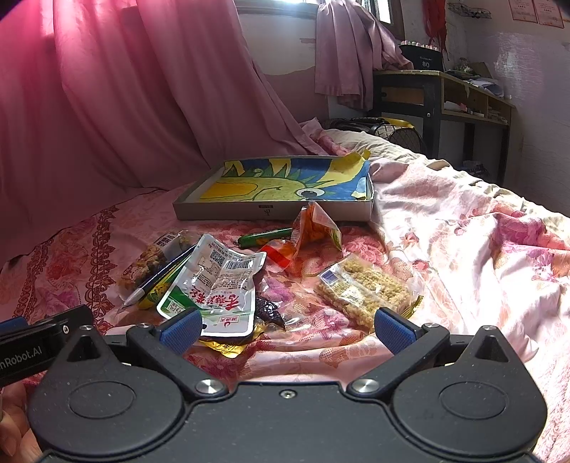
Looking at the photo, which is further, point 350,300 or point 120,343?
point 350,300

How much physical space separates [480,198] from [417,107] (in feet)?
1.990

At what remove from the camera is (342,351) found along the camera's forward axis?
8.42 inches

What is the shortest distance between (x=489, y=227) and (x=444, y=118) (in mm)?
686

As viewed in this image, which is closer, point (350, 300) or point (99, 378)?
point (99, 378)

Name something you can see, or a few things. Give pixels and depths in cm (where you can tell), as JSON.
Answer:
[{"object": "orange packet", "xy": [314, 232], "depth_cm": 36.9}, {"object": "shallow grey box", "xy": [274, 185], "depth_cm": 55.6}, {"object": "clear rice-crisp bar", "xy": [363, 289]}, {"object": "green sausage", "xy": [265, 236], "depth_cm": 38.6}, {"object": "wooden desk", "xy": [449, 96], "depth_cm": 79.0}]

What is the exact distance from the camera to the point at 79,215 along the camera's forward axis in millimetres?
506

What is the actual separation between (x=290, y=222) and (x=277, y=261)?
9.7cm

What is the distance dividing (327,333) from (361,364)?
0.046m

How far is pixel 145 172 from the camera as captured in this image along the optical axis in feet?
2.114

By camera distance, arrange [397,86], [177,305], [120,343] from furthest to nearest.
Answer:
[397,86] > [177,305] > [120,343]

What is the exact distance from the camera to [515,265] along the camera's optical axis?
278 millimetres

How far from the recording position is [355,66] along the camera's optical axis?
80.4 centimetres

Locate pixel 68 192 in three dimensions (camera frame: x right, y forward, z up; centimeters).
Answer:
(-59.8, 53.4, 14.6)

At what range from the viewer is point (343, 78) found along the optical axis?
82.1 centimetres

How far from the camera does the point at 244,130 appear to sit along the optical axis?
0.751 m

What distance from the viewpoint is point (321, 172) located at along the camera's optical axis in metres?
0.595

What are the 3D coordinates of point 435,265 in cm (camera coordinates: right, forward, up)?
(19.2, 30.9, -2.6)
